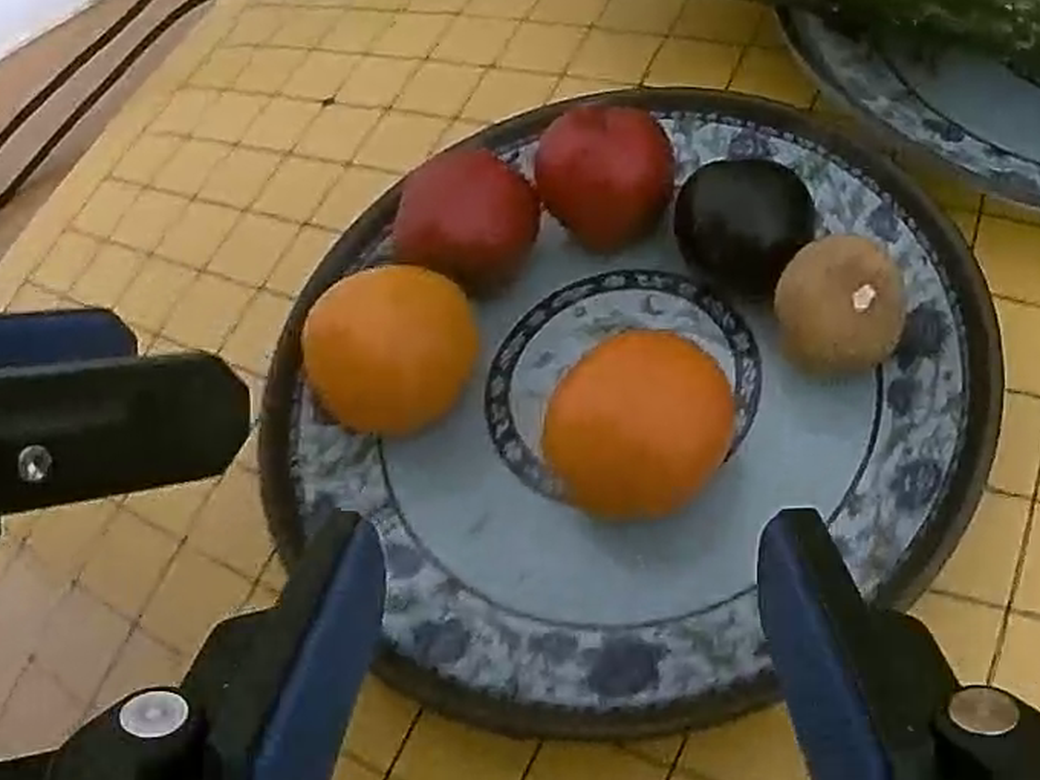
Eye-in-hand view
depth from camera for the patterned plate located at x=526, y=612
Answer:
6 inches
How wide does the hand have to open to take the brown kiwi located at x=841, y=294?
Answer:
1 inch
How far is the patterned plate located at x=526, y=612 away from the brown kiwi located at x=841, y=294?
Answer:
3 inches
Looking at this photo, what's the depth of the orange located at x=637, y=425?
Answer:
6 inches
